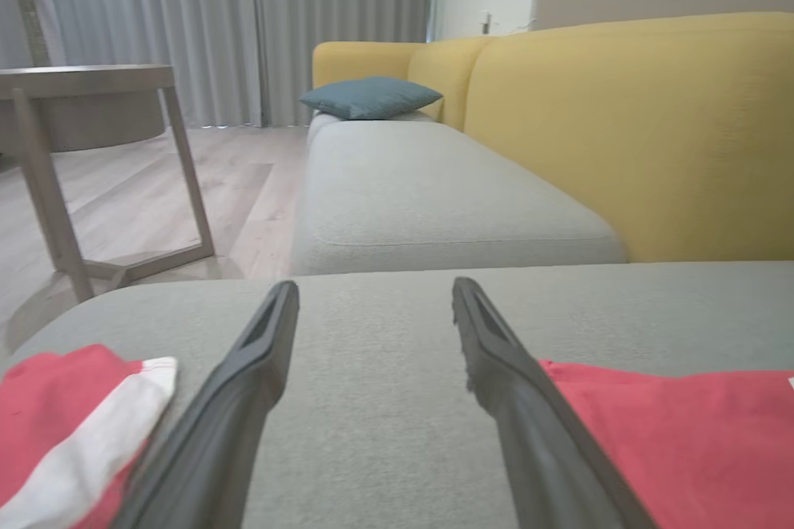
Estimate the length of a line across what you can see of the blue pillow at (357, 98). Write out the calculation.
Actual size ≈ 64.3 cm
Edge pixels: (300, 99), (441, 97)
Size in the image = √((441 - 300)² + (99 - 97)²) = 141 px
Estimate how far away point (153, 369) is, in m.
0.29
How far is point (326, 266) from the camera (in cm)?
59.8
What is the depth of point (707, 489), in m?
0.18
